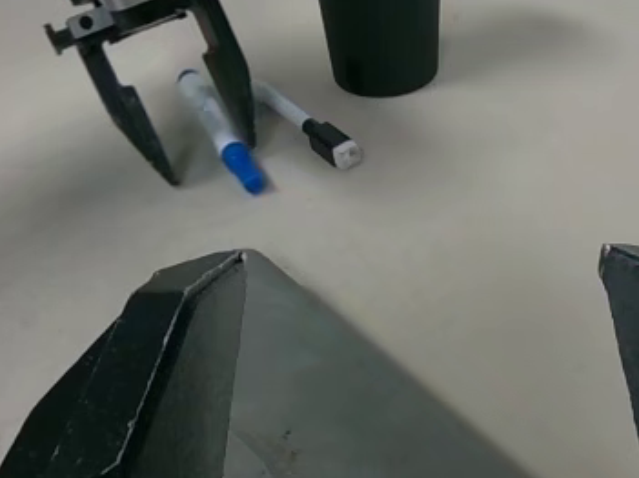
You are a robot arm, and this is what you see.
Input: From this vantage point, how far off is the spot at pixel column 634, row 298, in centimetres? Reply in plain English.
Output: From the lens, the spot at pixel column 634, row 298 is about 9.3 cm away.
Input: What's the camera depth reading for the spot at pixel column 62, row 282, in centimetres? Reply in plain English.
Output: From where the picture was taken, the spot at pixel column 62, row 282 is about 29.1 cm away.
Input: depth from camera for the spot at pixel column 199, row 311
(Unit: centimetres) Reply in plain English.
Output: The spot at pixel column 199, row 311 has a depth from the camera of 8.1 cm.
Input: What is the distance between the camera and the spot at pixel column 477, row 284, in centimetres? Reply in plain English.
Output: Looking through the camera, the spot at pixel column 477, row 284 is about 25.7 cm away.
